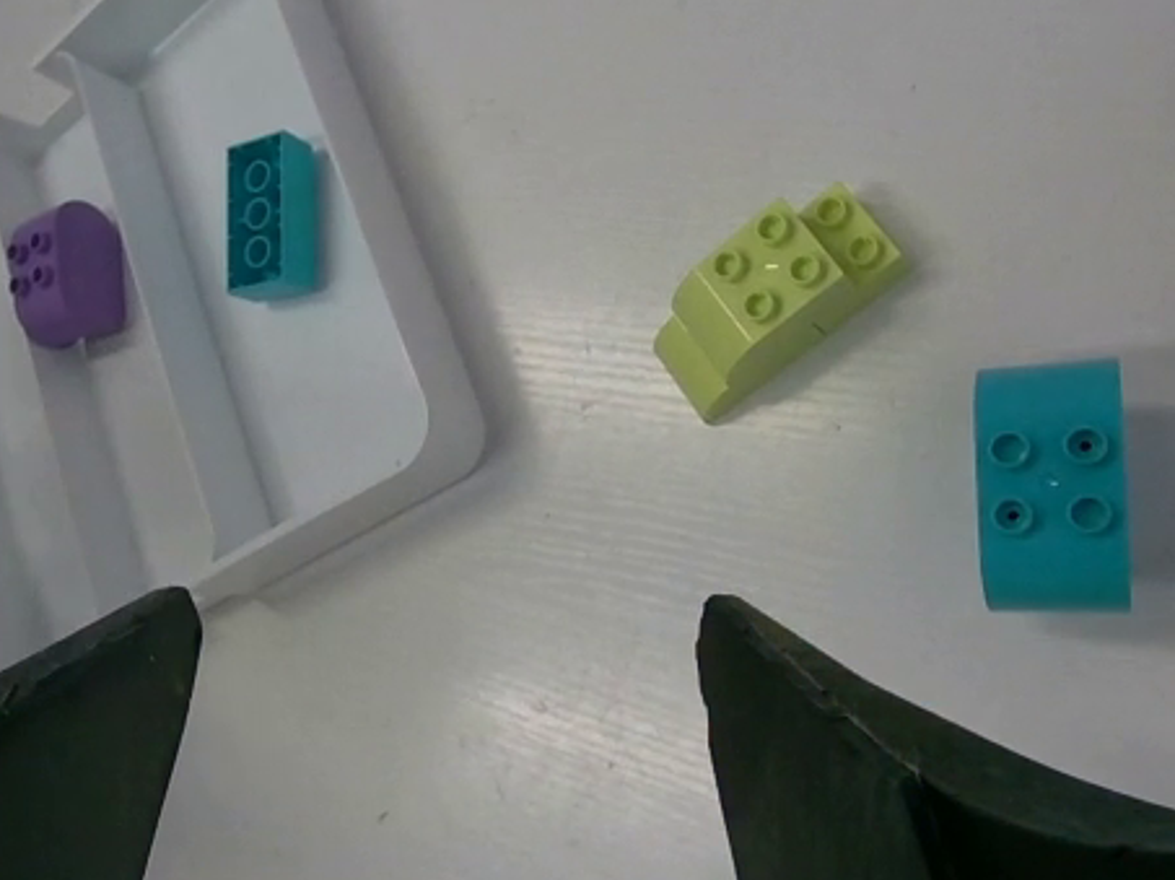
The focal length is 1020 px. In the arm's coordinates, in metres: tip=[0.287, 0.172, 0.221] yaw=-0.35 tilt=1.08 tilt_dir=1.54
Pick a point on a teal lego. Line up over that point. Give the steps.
Teal lego: at (1049, 429)
Spot straight below the gripper: (805, 612)
Offset right in the image ≈ 0.075 m
Offset up in the image ≈ 0.043 m
Image right, in the arm's axes = (cos(yaw), sin(yaw)) = (cos(-0.35), sin(-0.35)) = (0.939, -0.343)
Image up, in the arm's axes = (-sin(yaw), cos(yaw)) = (0.343, 0.939)
Move = offset right * image right + offset up * image up = 0.075 * (0.939, -0.343) + 0.043 * (0.343, 0.939) = (0.085, 0.015) m
New position = tip + move = (0.287, 0.172) + (0.085, 0.015) = (0.372, 0.187) m
Distance to move = sqrt(0.085^2 + 0.015^2) = 0.086 m
Lined up before moving (within 0.02 m)? 0.086 >= 0.02, so no
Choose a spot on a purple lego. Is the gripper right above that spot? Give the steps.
Purple lego: at (63, 253)
Spot straight below the gripper: (805, 612)
Offset right in the image ≈ -0.307 m
Offset up in the image ≈ 0.161 m
Image right, in the arm's axes = (cos(yaw), sin(yaw)) = (cos(-0.35), sin(-0.35)) = (0.939, -0.343)
Image up, in the arm's axes = (-sin(yaw), cos(yaw)) = (0.343, 0.939)
Move = offset right * image right + offset up * image up = -0.307 * (0.939, -0.343) + 0.161 * (0.343, 0.939) = (-0.233, 0.256) m
New position = tip + move = (0.287, 0.172) + (-0.233, 0.256) = (0.054, 0.428) m
Distance to move = sqrt((-0.233)^2 + 0.256^2) = 0.346 m
Lined up (within 0.02 m)? 0.346 >= 0.02, so no
